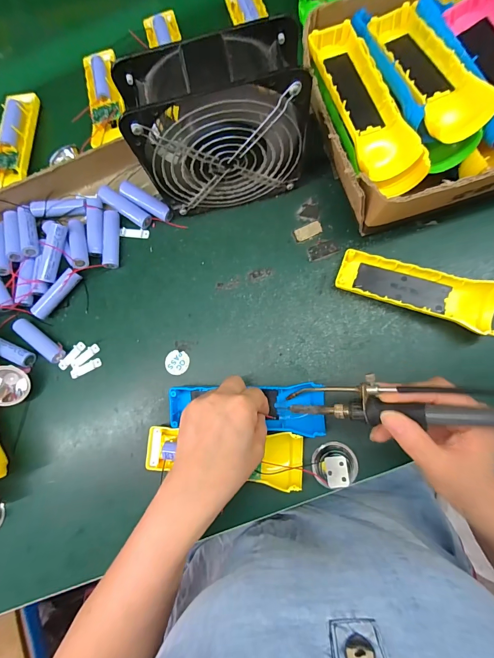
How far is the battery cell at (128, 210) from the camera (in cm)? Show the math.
Endpoints: (98, 189), (150, 225)
Physical size: about 7.3 cm
Apparent size = sqrt((150 - 98)^2 + (225 - 189)^2) = 63 px
Focal length: about 320 px
Depth = focal length * physical size / apparent size = 320 * 7.3 / 63 = 37.1 cm
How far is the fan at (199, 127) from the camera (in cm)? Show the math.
Endpoints: (120, 132), (311, 79)
Physical size: about 18.2 cm
Apparent size = sqrt((311 - 120)^2 + (132 - 79)^2) = 198 px
Depth = focal length * physical size / apparent size = 320 * 18.2 / 198 = 29.4 cm
